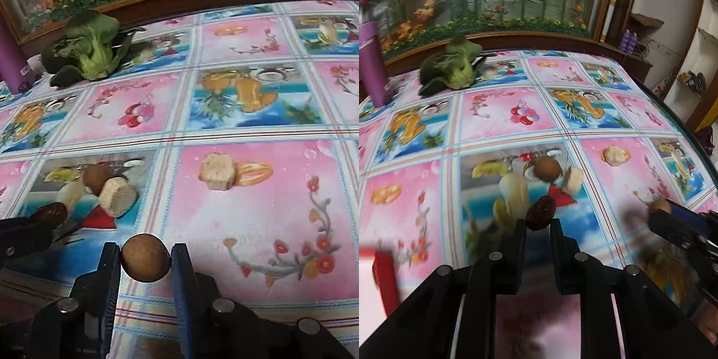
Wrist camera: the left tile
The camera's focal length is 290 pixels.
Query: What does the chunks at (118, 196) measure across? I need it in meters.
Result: 0.027
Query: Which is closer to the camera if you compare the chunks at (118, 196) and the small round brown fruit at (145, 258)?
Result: small round brown fruit
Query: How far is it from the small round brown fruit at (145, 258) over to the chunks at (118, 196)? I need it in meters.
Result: 0.087
